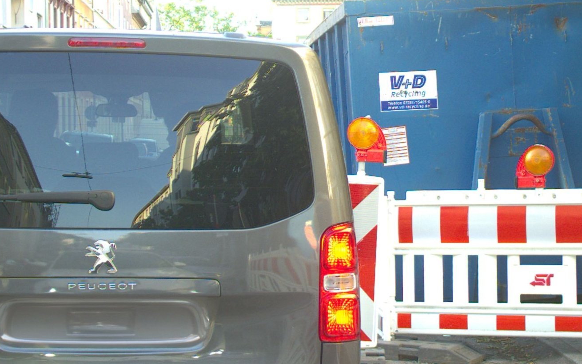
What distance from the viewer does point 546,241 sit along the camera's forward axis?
10.1 m

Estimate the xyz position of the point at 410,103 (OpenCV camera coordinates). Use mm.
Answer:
(915, -599, 11678)

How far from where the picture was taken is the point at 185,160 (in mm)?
5049

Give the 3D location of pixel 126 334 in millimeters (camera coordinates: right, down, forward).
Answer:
(-544, 503, 5067)

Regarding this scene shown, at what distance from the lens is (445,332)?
10354 millimetres

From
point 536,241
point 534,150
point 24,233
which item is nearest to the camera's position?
point 24,233

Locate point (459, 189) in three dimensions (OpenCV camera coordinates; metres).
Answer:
(1.24, 0.05, 11.22)

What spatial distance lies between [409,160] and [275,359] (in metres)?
6.68

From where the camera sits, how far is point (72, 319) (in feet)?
16.4

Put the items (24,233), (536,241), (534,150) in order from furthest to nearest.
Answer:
(534,150)
(536,241)
(24,233)

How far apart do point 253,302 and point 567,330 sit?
5.40 metres

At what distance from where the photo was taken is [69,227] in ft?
16.5

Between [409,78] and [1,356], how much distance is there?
7.12 meters

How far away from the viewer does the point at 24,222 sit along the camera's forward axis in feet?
16.4

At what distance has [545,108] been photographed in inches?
461

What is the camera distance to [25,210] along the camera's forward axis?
502 cm

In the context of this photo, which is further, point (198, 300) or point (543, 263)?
point (543, 263)

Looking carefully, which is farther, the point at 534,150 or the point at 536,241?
the point at 534,150

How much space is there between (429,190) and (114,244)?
22.4 feet

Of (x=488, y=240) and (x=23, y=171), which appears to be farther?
(x=488, y=240)

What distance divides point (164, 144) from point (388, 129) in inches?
264

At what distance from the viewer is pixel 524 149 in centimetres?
1170

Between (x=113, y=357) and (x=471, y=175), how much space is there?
6.95m
